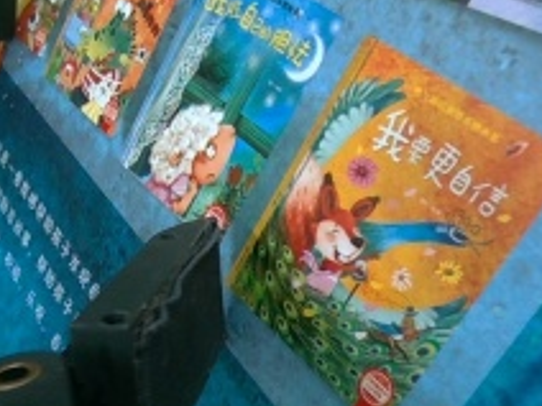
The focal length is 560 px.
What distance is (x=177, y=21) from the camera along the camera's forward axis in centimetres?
13.8

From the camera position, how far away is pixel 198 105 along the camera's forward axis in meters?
0.13

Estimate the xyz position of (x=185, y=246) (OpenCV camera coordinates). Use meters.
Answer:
(-0.013, 0.007, 0.088)

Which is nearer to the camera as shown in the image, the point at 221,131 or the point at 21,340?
the point at 221,131

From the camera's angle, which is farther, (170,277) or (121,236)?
(121,236)

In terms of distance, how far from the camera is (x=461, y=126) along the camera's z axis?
0.247 ft

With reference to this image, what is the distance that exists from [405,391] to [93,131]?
0.11 m

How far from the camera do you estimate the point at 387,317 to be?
0.317 feet

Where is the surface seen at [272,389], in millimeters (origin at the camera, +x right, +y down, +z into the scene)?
(0, 31, 94)

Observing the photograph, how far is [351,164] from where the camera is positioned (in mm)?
95

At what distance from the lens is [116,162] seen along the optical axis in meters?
0.15

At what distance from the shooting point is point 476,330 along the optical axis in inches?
3.38

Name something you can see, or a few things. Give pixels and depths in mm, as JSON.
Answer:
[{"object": "fox cover", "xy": [400, 220], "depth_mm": 96}]

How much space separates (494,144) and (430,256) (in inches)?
1.05

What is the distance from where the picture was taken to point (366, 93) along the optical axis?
0.281ft

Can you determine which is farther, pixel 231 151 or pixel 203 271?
pixel 231 151

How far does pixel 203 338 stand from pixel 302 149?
43 millimetres

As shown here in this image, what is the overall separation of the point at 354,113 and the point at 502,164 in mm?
26
